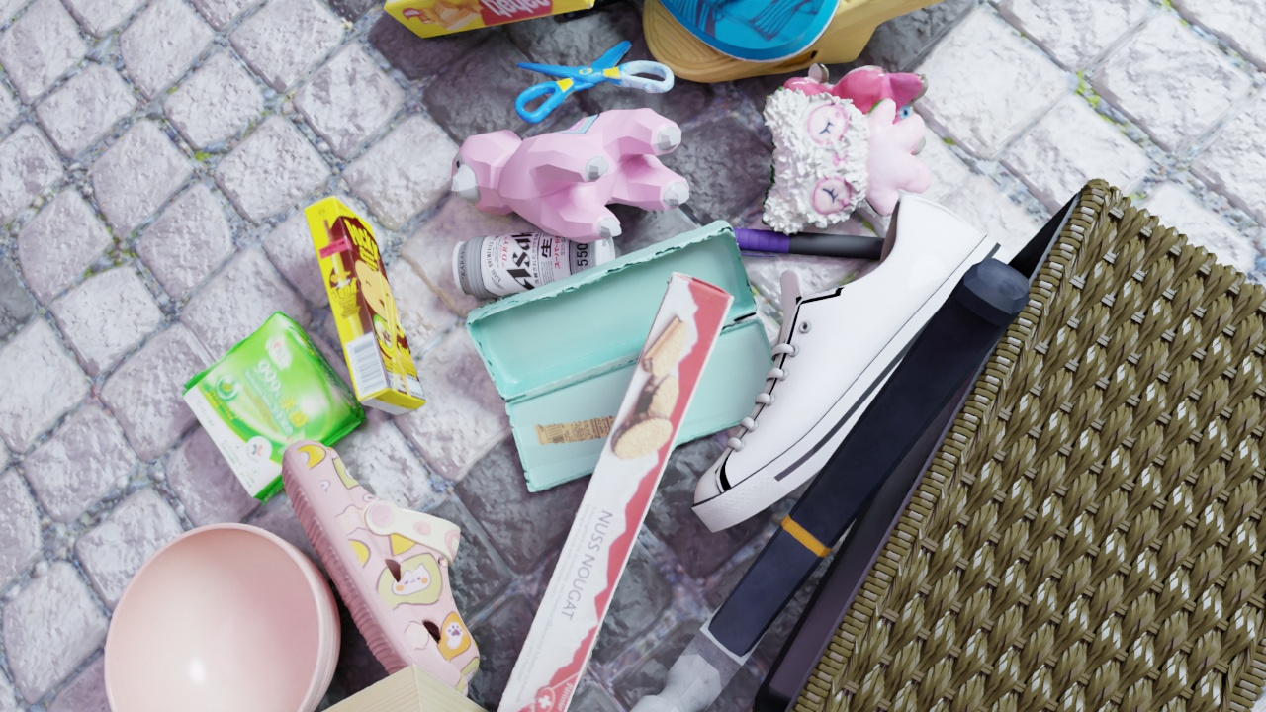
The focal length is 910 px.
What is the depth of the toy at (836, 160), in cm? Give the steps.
Edges: (774, 177), (932, 177)
Physical span across the view: about 10.2 cm
Span in the image = 932 - 774 = 158 px
Distance = focal length * physical span / span in the image = 910 * 10.2 / 158 = 58.7 cm
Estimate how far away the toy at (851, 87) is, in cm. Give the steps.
Edges: (787, 79), (910, 115)
Physical span across the view: about 8.5 cm
Span in the image = sqrt((910 - 787)^2 + (115 - 79)^2) = 128 px
Distance = focal length * physical span / span in the image = 910 * 8.5 / 128 = 60.4 cm
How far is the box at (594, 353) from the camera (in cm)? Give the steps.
Edges: (500, 396), (755, 304)
Physical span across the view: about 18.1 cm
Span in the image = sqrt((755 - 500)^2 + (396 - 304)^2) = 271 px
Distance = focal length * physical span / span in the image = 910 * 18.1 / 271 = 60.8 cm
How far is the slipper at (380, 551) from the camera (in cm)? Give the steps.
Edges: (330, 448), (463, 695)
Physical span across the view: about 18.2 cm
Span in the image = sqrt((463 - 330)^2 + (695 - 448)^2) = 281 px
Distance = focal length * physical span / span in the image = 910 * 18.2 / 281 = 58.9 cm
